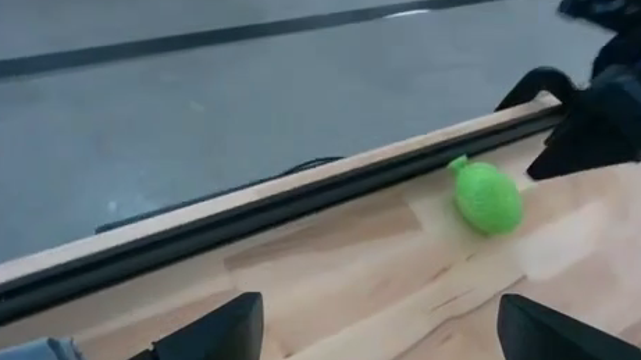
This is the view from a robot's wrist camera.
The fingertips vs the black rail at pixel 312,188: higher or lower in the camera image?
lower
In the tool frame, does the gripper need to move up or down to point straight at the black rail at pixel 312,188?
down
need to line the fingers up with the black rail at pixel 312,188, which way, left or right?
left
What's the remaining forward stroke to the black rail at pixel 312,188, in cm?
26.8 cm
